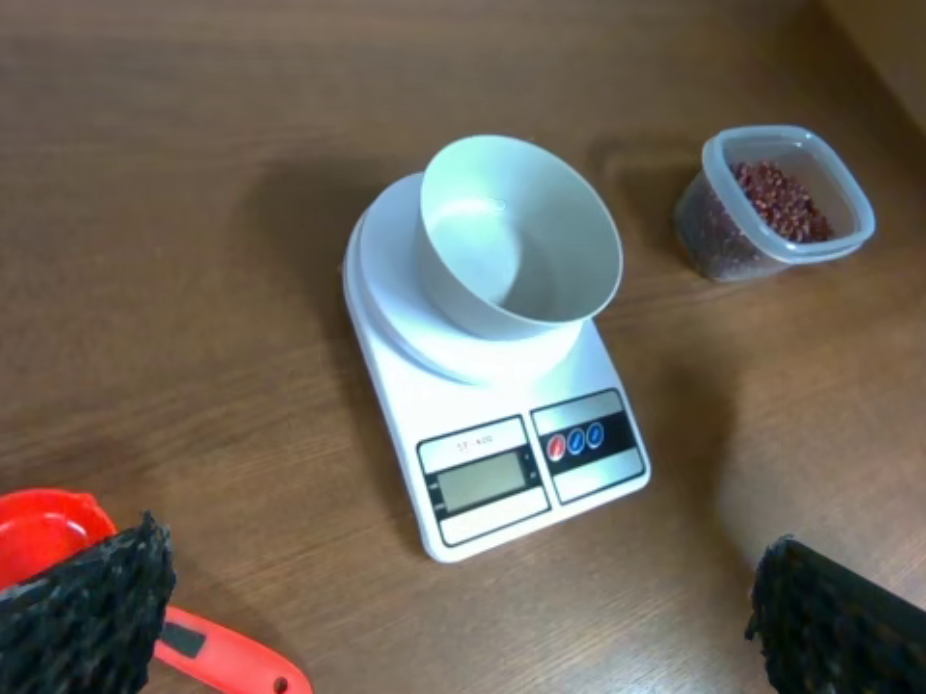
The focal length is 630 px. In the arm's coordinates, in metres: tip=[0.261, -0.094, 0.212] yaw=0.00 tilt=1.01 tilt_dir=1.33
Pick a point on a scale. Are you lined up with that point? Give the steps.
Scale: pixel (517, 442)
Going straight down, the gripper lands at: (286, 652)
Error right in the image ≈ 0.108 m
Error up in the image ≈ 0.109 m
Image right, in the arm's axes = (cos(yaw), sin(yaw)) = (cos(0.00), sin(0.00)) = (1.000, 0.000)
Image up, in the arm's axes = (-sin(yaw), cos(yaw)) = (0.000, 1.000)
Move = error right × image right + error up × image up = 0.108 × (1.000, 0.000) + 0.109 × (0.000, 1.000) = (0.108, 0.109) m
Goal = tip + move = (0.261, -0.094) + (0.108, 0.109) = (0.369, 0.015) m
Length of the move = √(0.108² + 0.109²) = 0.153 m
Lined up (within 0.02 m)? 0.153 ≥ 0.02, so no
